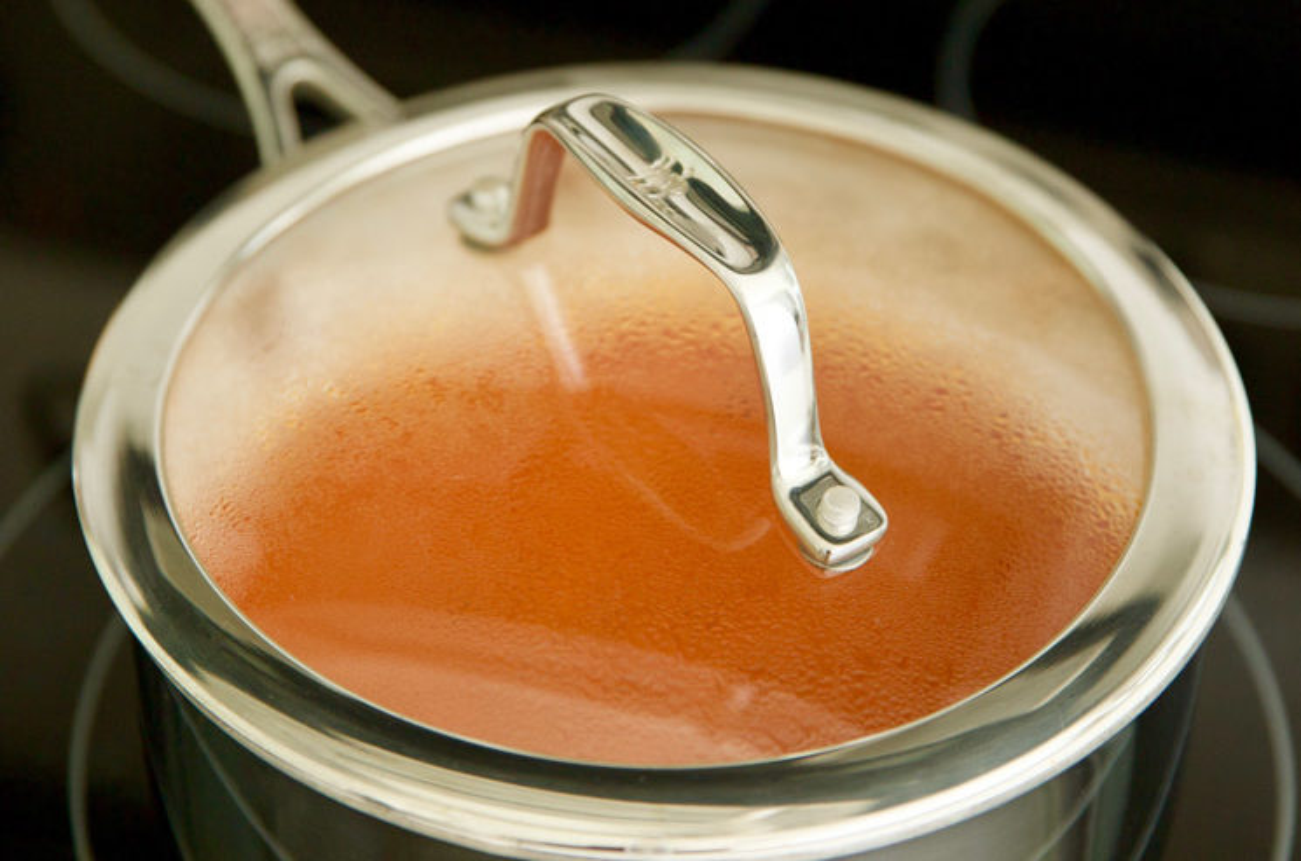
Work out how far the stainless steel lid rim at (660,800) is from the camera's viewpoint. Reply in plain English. Roughly 0.359 m from the viewpoint.
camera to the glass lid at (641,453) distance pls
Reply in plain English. About 0.419 m.
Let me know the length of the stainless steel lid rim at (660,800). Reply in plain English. 0.195 m or so.
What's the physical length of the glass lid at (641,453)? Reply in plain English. Best guess, 0.182 m.
